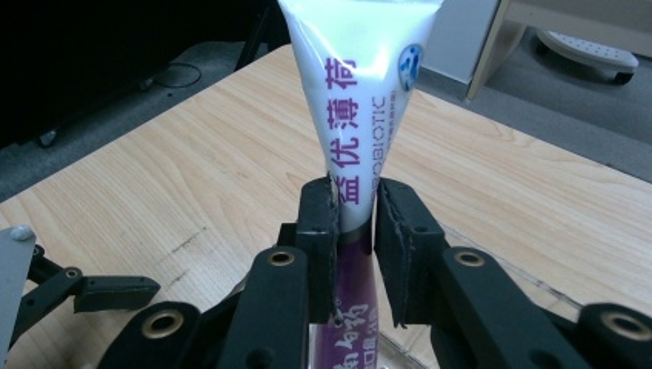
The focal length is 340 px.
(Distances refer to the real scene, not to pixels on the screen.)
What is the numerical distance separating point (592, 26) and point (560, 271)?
3.644 feet

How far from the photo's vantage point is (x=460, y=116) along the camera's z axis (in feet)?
1.109

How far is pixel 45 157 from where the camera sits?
3.992 feet

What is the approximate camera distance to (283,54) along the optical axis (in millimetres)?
423

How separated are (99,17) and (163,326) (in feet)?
4.709

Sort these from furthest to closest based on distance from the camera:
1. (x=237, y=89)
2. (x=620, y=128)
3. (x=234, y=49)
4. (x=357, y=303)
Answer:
1. (x=234, y=49)
2. (x=620, y=128)
3. (x=237, y=89)
4. (x=357, y=303)

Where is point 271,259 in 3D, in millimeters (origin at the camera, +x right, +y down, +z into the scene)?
(-11, 16, 70)

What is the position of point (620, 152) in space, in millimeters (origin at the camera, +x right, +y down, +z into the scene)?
(1017, -108, 1143)

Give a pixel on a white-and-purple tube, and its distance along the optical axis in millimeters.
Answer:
(354, 99), 79 millimeters

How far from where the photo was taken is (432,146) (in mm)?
311

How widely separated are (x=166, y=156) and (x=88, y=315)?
0.477 ft

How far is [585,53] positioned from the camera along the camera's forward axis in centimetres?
136.9

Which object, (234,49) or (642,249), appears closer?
(642,249)

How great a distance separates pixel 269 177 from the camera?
28.7 centimetres

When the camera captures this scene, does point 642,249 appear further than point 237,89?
No

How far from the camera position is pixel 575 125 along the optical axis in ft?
4.068

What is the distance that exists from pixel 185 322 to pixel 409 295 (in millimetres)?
48

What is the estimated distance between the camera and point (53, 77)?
1122 mm
